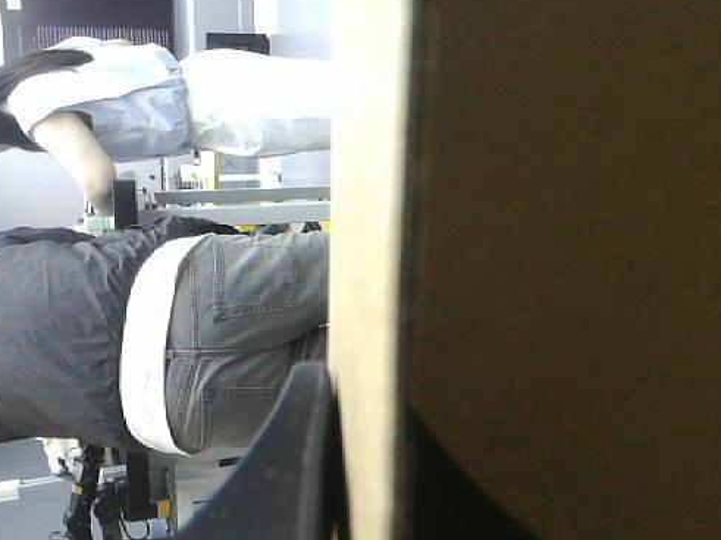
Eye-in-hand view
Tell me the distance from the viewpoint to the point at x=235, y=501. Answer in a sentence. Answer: The photo places the point at x=235, y=501 at a depth of 7.9 cm.
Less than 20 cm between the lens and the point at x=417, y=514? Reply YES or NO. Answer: YES
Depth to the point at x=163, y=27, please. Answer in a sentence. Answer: Measured from the camera, the point at x=163, y=27 is 349.7 cm away.
